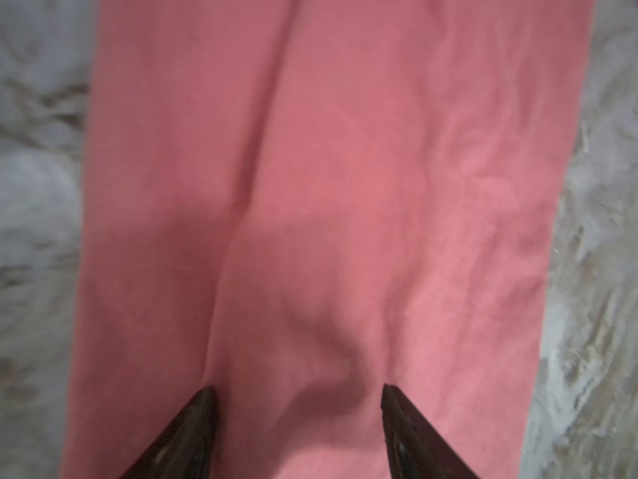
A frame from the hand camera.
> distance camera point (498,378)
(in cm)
14.1 cm
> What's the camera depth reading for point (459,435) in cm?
13.0 cm
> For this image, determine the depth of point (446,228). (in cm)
12.2 cm
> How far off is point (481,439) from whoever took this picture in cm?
13.7 cm
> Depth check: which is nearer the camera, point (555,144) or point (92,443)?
Point (92,443)
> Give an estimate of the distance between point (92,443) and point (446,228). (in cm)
14.9 cm
